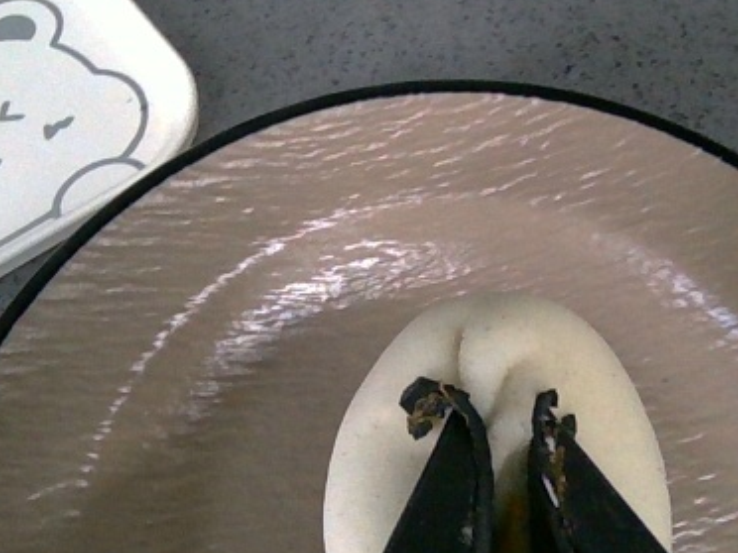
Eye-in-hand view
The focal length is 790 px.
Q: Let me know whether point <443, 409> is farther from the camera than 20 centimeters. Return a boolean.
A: False
